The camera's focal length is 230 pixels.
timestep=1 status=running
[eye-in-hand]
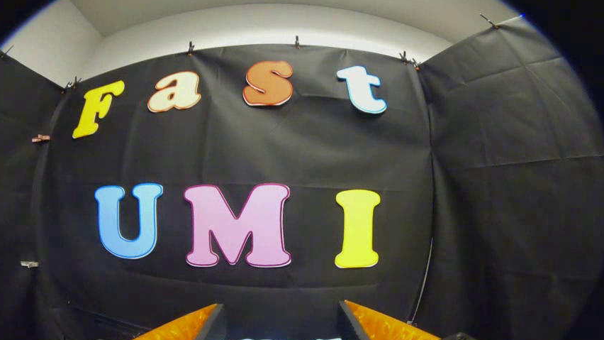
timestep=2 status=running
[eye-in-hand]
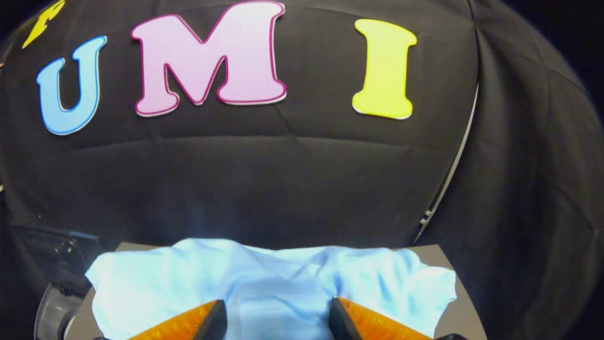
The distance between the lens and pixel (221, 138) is 0.500 meters.
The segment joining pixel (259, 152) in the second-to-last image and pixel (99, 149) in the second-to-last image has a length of 0.699 meters.
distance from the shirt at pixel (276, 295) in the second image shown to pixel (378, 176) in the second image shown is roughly 0.520 meters
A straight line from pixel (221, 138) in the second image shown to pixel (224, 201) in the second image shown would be 0.187 meters long.
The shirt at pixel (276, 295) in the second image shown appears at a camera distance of 0.124 meters.
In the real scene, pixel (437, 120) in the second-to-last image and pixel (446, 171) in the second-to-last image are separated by 0.264 meters, point to point.
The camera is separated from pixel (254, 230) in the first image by 0.696 meters.
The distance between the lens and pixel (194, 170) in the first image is 0.730 meters.
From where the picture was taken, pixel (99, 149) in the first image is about 0.697 meters away.
